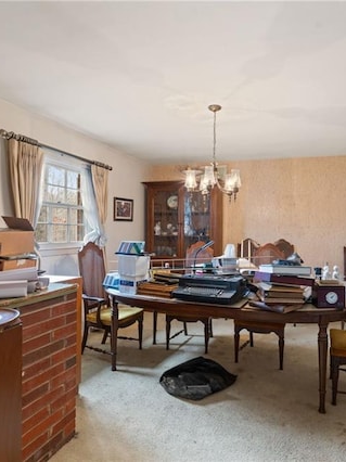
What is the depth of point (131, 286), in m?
2.498
